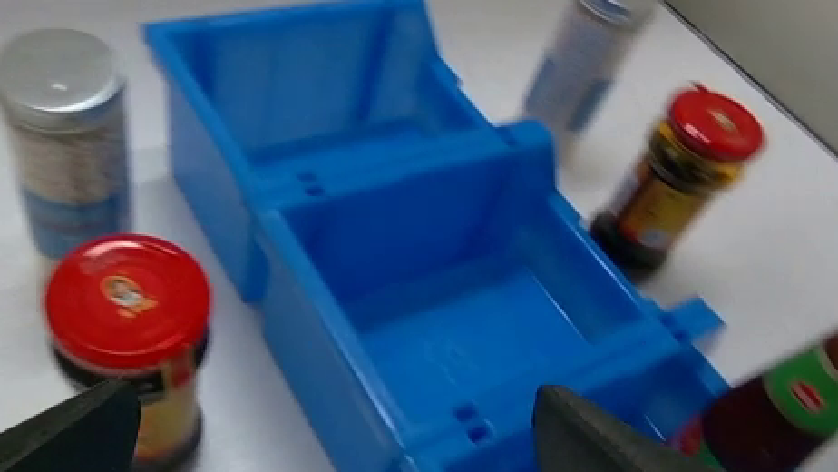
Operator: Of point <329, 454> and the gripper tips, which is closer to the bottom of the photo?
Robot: point <329, 454>
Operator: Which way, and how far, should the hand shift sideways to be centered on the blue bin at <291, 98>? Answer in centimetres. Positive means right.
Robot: -4.5
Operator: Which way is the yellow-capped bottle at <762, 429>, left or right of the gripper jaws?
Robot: right
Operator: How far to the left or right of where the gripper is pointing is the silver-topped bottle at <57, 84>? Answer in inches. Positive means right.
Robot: -5.3
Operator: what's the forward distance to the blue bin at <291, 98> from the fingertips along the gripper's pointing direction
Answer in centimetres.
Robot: 37.0
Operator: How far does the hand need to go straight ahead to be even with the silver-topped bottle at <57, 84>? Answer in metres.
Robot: 0.206
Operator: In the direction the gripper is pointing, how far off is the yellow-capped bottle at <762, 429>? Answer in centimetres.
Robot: 9.1
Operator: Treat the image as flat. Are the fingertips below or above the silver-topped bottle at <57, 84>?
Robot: below
